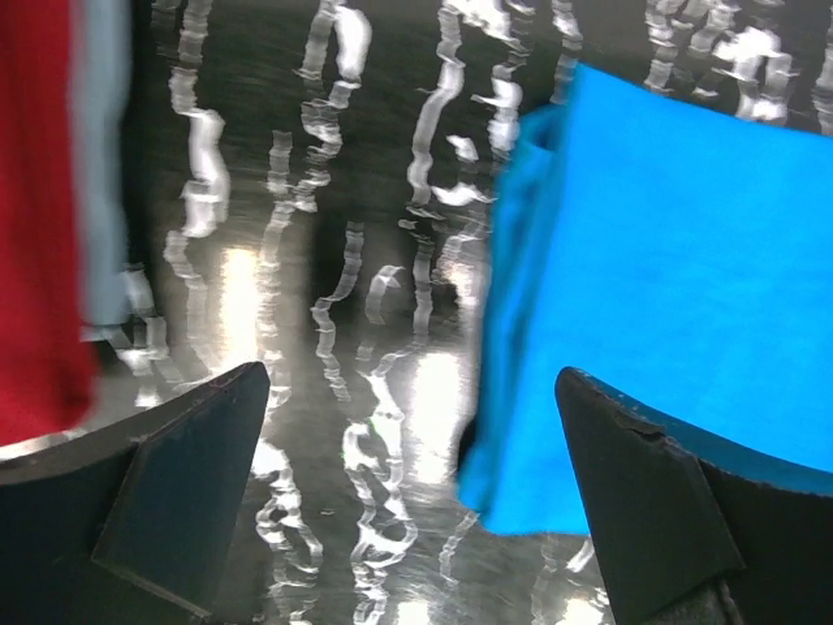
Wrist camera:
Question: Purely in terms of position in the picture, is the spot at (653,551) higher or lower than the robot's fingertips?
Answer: lower

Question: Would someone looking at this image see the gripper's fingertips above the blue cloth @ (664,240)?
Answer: no

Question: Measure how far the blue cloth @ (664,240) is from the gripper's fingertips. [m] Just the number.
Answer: 0.136

